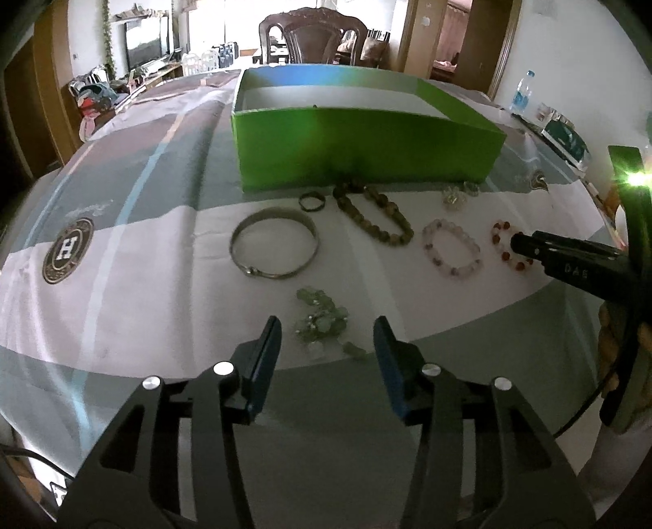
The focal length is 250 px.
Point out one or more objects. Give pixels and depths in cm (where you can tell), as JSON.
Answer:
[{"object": "chair", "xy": [313, 39]}, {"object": "dark ring", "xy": [312, 201]}, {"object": "open green box", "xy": [366, 150], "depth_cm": 19.4}, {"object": "pink bead bracelet", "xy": [451, 248]}, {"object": "silver bangle", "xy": [274, 248]}, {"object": "pale green bead bracelet", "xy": [321, 315]}]

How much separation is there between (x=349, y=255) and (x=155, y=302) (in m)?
0.136

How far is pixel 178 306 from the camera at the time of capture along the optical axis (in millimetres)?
136

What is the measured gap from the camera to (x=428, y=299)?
6.18 inches

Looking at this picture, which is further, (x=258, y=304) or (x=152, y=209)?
(x=152, y=209)

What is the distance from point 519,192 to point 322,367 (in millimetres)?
347

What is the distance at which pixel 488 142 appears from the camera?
20.5cm

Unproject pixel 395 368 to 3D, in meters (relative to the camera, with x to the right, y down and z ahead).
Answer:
(0.024, 0.038, 0.079)

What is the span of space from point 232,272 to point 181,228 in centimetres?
6.2

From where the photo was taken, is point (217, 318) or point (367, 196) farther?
point (367, 196)

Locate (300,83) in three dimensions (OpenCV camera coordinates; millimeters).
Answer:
(-37, -252, 298)

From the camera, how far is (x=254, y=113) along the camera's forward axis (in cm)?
14.6

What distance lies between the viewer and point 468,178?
24.7cm

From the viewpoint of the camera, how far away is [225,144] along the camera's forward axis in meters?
0.255

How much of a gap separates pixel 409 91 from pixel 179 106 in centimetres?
41.4

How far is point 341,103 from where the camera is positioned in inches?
12.18

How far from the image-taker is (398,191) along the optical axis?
0.735 ft
